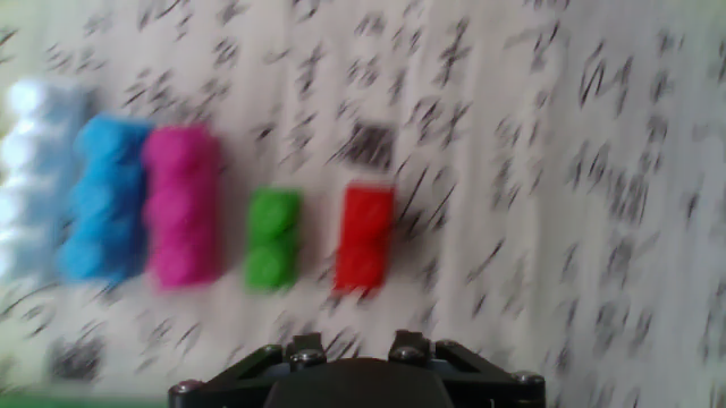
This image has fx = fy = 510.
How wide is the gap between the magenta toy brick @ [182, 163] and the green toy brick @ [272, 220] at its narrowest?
1.4 centimetres
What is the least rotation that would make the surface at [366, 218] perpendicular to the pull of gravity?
24°
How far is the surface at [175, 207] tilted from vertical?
76°
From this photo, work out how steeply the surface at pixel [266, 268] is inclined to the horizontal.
17°
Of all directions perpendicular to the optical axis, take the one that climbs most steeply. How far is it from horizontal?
4°
